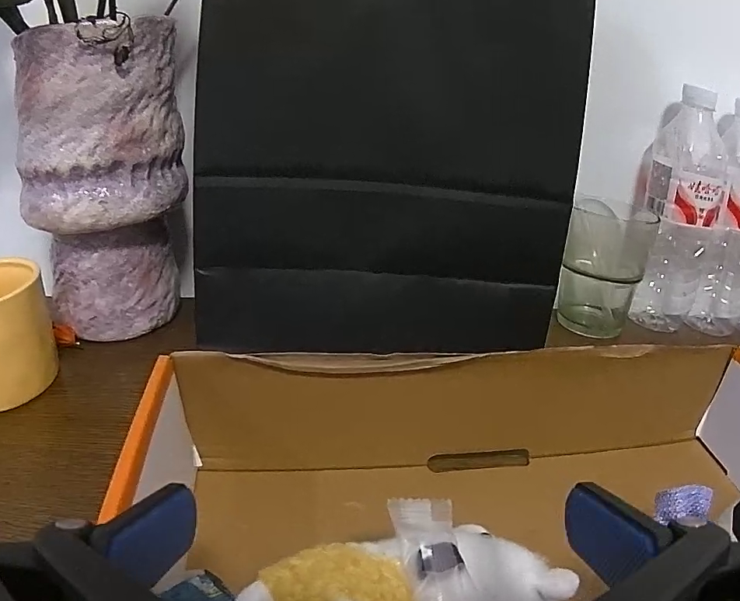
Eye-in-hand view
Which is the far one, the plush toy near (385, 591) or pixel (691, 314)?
pixel (691, 314)
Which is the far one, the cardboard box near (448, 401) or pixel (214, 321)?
pixel (214, 321)
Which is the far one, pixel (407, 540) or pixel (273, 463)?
pixel (273, 463)
